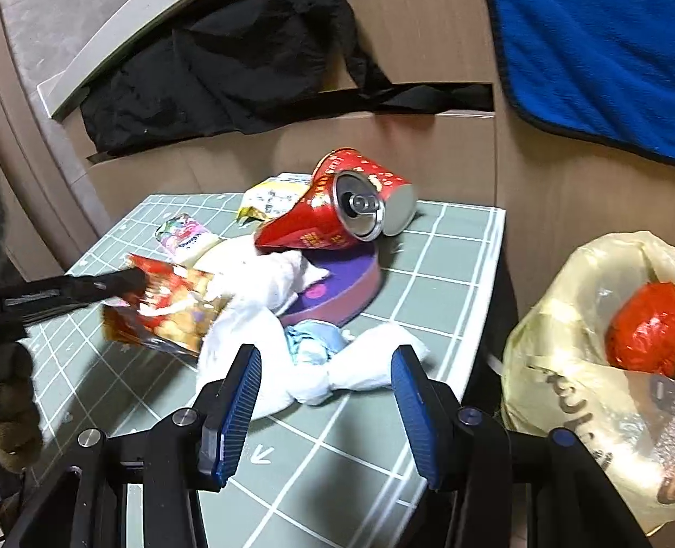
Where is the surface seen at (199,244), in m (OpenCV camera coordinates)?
(-0.150, -0.032, 0.341)

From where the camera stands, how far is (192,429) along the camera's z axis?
0.232ft

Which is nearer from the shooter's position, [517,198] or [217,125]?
[517,198]

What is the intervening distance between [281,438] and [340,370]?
2.30 inches

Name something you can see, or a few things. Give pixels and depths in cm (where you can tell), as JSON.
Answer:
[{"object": "blue towel", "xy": [625, 45]}, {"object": "round purple box", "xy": [341, 289], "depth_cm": 22.8}, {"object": "black cloth", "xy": [228, 62], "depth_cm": 31.1}, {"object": "wrapper", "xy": [163, 313], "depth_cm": 21.8}, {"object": "crushed red can", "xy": [327, 224], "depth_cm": 22.1}, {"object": "yellowish trash bag", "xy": [570, 388], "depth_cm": 15.2}]

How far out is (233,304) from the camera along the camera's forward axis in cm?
20.2

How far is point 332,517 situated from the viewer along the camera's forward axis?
0.14 m

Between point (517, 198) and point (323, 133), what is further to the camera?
point (323, 133)

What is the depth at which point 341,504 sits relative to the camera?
5.85 inches

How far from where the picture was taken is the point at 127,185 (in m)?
0.62

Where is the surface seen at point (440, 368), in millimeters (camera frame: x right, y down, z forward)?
(65, 60, 200)

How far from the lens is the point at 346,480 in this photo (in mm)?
159

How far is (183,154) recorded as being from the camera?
0.47 meters

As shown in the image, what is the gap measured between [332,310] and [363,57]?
0.703 feet

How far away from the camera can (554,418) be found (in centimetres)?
15.5

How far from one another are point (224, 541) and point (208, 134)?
1.239 ft

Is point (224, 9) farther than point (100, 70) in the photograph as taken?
No

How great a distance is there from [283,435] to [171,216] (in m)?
0.41
